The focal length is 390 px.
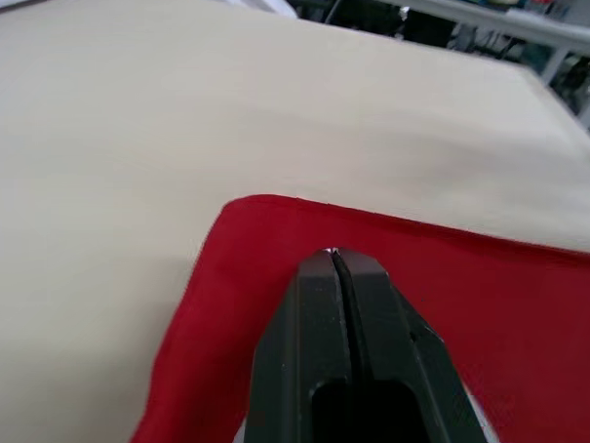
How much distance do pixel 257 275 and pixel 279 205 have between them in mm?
28

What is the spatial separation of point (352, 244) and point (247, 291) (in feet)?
0.11

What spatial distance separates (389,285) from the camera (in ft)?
0.23

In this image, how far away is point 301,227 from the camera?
116 millimetres

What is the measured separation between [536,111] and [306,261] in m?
0.39

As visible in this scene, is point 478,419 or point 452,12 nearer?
point 478,419

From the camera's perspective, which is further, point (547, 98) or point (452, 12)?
point (452, 12)

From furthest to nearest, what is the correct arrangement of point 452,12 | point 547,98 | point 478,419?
point 452,12
point 547,98
point 478,419

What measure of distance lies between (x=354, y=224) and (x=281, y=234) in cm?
2.4

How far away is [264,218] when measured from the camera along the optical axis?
11.9cm

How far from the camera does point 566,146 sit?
0.32 meters

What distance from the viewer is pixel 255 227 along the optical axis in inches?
4.54

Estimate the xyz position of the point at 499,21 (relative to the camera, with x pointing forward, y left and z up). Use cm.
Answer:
(98.3, -53.6, 52.2)

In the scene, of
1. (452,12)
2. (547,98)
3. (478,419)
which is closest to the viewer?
(478,419)

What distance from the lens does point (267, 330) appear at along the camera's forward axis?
0.218 ft

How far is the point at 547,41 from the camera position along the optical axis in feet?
3.25

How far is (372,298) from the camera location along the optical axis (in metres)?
0.07

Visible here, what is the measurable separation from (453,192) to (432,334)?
191mm

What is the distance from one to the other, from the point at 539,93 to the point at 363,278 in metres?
0.46

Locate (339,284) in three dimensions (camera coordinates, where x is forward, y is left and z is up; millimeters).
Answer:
(73, -9, -12)

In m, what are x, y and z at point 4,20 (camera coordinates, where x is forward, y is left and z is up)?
(0.341, 0.261, 0.181)

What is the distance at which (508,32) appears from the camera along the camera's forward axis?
996 mm
